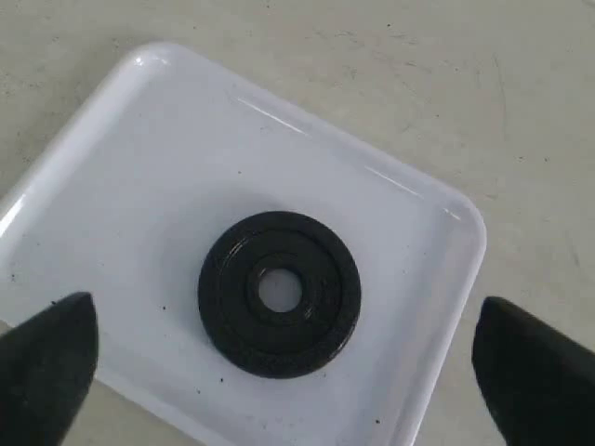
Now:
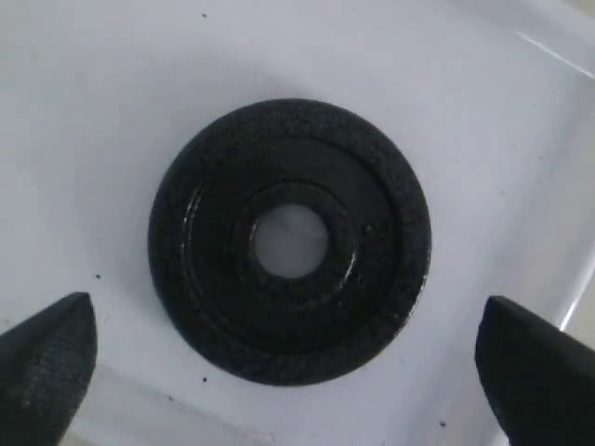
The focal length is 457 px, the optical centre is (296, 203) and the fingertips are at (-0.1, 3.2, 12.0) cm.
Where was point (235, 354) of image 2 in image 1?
[244, 352]
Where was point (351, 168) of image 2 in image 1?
[315, 247]
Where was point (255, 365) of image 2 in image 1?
[255, 359]
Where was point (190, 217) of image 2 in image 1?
[223, 270]
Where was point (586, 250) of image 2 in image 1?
[455, 304]
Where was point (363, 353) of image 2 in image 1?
[322, 355]
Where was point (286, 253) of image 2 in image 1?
[276, 298]
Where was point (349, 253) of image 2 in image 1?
[314, 296]
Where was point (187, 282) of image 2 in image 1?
[219, 308]
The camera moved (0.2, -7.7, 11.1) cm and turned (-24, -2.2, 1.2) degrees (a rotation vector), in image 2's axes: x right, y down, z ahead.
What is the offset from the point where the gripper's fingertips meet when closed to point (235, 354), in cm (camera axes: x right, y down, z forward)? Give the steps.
Match in image 1: (244, 352)
Lens distortion: small
With the camera's turn undone = (244, 352) rotated by (24, 2.2, -1.2) degrees = (265, 156)
Parallax in y = 156 − 354 = -198 px
Pixels from centre = 156 − 203 = -47 px
Depth = (focal length × move down − pixels from centre × move ahead) ÷ parallax = (457 × (-7.7) − (-47) × 11.1) ÷ (-198) = (-3518.9 − (-521.7)) ÷ (-198) = -2997.2 ÷ (-198) = 15.1 cm
Right of the camera = (x − centre x) × depth ÷ focal length = (235 − 296) × 15.1 ÷ 457 = -2.0 cm
Down from the camera = (y − centre y) × depth ÷ focal length = (354 − 203) × 15.1 ÷ 457 = 5.0 cm
Offset = (right, down, depth) − fingertips = (-2.0, 5.0, 15.1) − (-0.1, 3.2, 12.0) = (-1.9, 1.8, 3.1) cm
Is that point where the fingertips would close? no
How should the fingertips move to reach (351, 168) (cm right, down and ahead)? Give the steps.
Match in image 1: (315, 247)
Lens distortion: small
With the camera's turn undone = (315, 247) rotated by (24, 2.2, -1.2) degrees = (333, 49)
Parallax in y = 49 − 168 = -119 px
Pixels from centre = 49 − 203 = -154 px
Depth = (focal length × move down − pixels from centre × move ahead) ÷ parallax = (457 × (-7.7) − (-154) × 11.1) ÷ (-119) = (-3518.9 − (-1709.4)) ÷ (-119) = -1809.5 ÷ (-119) = 15.2 cm
Right of the camera = (x − centre x) × depth ÷ focal length = (351 − 296) × 15.2 ÷ 457 = 1.8 cm
Down from the camera = (y − centre y) × depth ÷ focal length = (168 − 203) × 15.2 ÷ 457 = -1.2 cm
Offset = (right, down, depth) − fingertips = (1.8, -1.2, 15.2) − (-0.1, 3.2, 12.0) = (1.9, -4.4, 3.2) cm
Is that point where the fingertips would close? no
